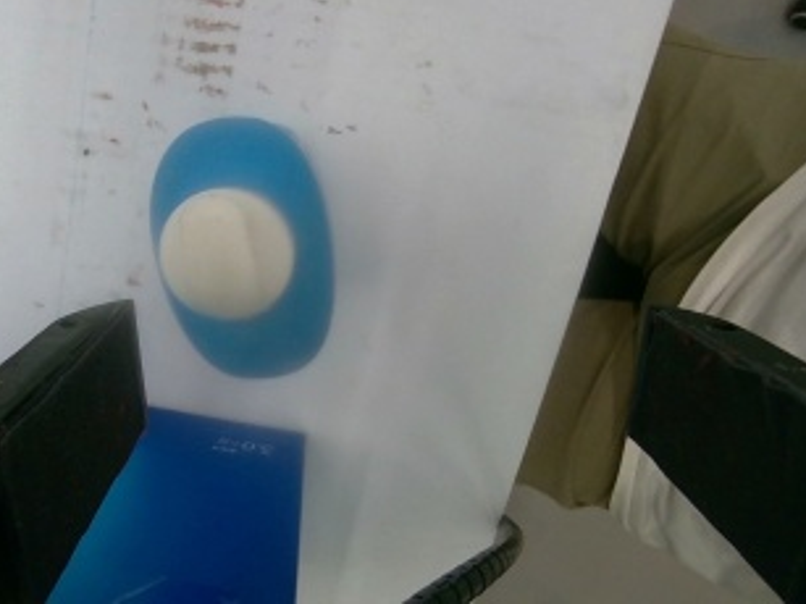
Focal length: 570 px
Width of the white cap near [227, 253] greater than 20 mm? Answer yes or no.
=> yes
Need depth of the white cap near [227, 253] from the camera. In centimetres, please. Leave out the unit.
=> 12.5
